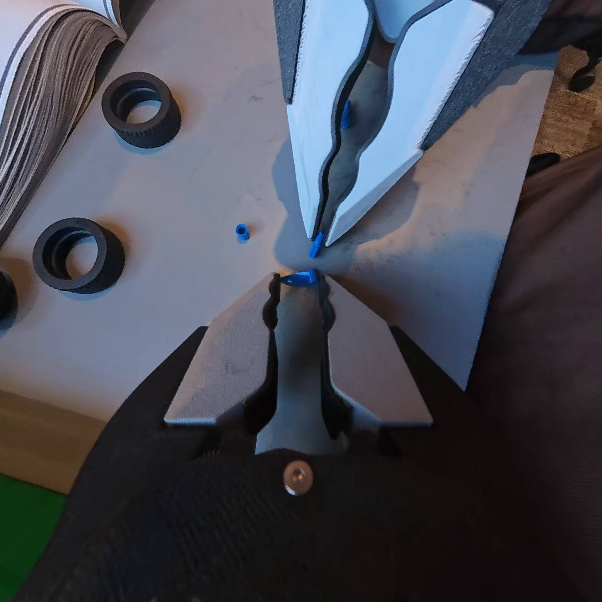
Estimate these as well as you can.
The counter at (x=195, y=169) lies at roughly 16.4 centimeters from the camera.
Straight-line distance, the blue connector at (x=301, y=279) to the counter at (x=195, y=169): 10.1 centimeters.
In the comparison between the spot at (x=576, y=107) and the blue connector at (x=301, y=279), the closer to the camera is the blue connector at (x=301, y=279).
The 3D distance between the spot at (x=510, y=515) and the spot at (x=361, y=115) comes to 20.6 centimeters.
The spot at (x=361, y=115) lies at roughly 17.0 centimeters from the camera.
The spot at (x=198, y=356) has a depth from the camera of 8.2 centimeters.
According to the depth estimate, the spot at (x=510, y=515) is 4.8 centimeters from the camera.
